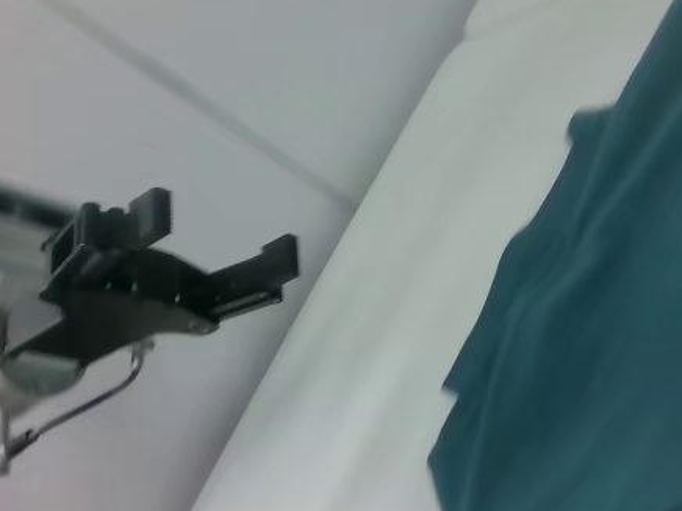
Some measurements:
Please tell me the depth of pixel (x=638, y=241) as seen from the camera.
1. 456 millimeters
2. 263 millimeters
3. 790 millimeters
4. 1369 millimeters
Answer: 1
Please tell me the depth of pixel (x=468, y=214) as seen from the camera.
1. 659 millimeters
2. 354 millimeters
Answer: 1
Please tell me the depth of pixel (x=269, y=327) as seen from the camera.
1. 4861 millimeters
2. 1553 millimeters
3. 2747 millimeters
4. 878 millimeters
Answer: 4
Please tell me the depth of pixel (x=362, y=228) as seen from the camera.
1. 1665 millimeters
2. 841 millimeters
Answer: 2
